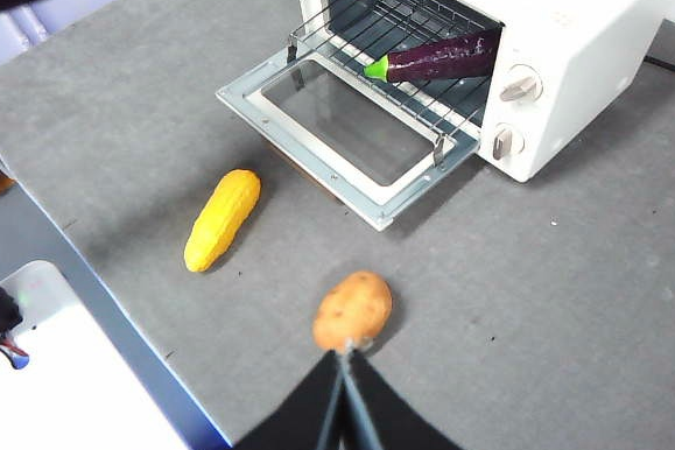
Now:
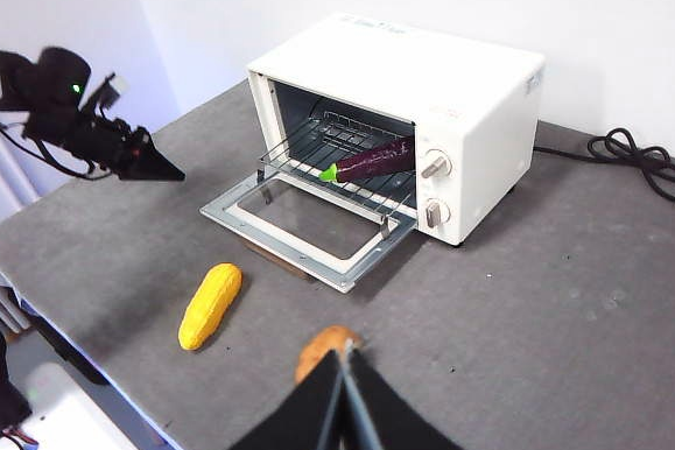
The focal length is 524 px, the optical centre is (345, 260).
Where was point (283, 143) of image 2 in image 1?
[324, 13]
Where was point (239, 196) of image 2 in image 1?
[264, 79]
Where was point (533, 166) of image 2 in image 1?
[635, 81]
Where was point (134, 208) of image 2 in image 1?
[140, 74]
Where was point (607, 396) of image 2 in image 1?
[667, 397]
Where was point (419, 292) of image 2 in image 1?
[466, 233]
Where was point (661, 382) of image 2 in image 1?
out of view
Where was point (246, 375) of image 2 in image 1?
[258, 310]
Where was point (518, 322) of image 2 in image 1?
[578, 289]
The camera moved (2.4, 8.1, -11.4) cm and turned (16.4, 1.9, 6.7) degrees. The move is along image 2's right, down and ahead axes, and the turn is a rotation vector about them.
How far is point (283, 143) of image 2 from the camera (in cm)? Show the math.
Match in image 1: (324, 13)
Lens distortion: small
With the camera's turn undone = (324, 13) rotated by (-16.4, -1.9, -6.7) degrees = (291, 182)
Shift in y = 182 - 143 = 39 px
Pixels from centre = 182 - 260 = -78 px
Depth = (focal length * move down - pixels from centre * move ahead) / shift = (524 * 8.1 - (-78) * (-11.4)) / 39 = (4244.4 - 889.2) / 39 = 3355.2 / 39 = 86.0 cm
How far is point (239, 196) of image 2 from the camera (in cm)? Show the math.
Match in image 1: (264, 79)
Lens distortion: small
With the camera's turn undone = (264, 79) rotated by (-16.4, -1.9, -6.7) degrees = (240, 246)
Shift in y = 246 - 196 = 50 px
Pixels from centre = 246 - 260 = -14 px
Depth = (focal length * move down - pixels from centre * move ahead) / shift = (524 * 8.1 - (-14) * (-11.4)) / 50 = (4244.4 - 159.6) / 50 = 4084.8 / 50 = 81.7 cm
